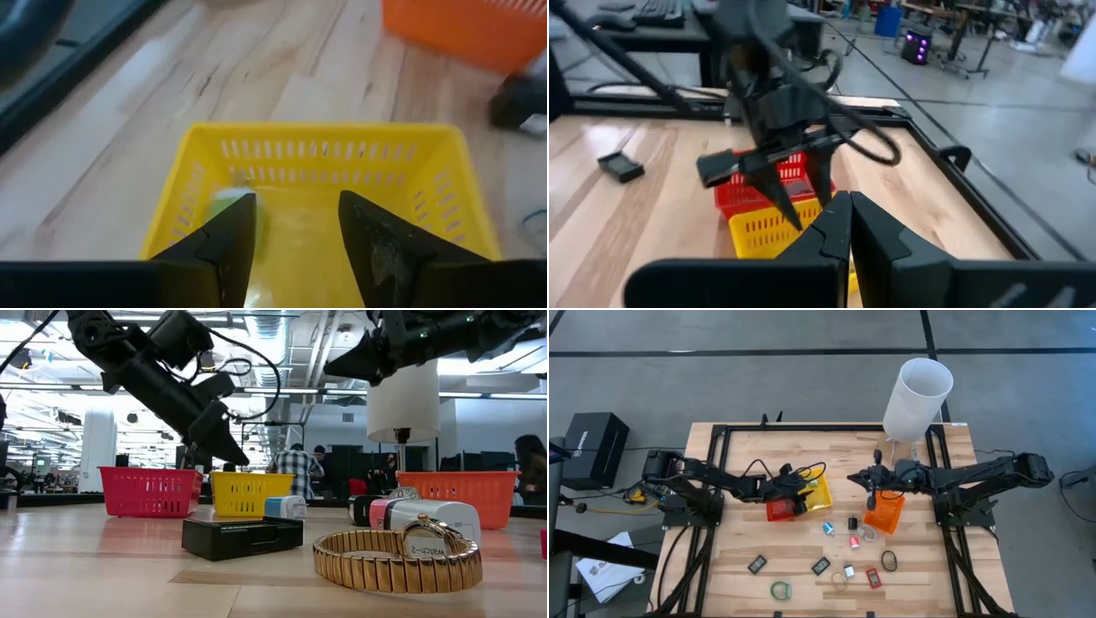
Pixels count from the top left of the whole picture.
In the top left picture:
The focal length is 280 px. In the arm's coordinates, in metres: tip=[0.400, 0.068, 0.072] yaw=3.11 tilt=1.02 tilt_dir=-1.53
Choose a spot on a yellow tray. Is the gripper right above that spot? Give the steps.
Yellow tray: at (466, 185)
Where the gripper would land: (307, 264)
Error right in the picture: about 0.077 m
Error up in the picture: about 0.015 m
Picture right, in the arm's axes = (cos(yaw), sin(yaw)) = (cos(3.11), sin(3.11)) = (-1.000, 0.032)
Picture up, in the arm's axes = (-sin(yaw), cos(yaw)) = (-0.032, -1.000)
Move = error right * picture right + error up * picture up = 0.077 * (-1.000, 0.032) + 0.015 * (-0.032, -1.000) = (-0.077, -0.013) m
New position = tip + move = (0.400, 0.068) + (-0.077, -0.013) = (0.323, 0.055) m
Length of the move = sqrt((-0.077)^2 + (-0.013)^2) = 0.078 m
Lined up (within 0.02 m)? 0.078 >= 0.02, so no
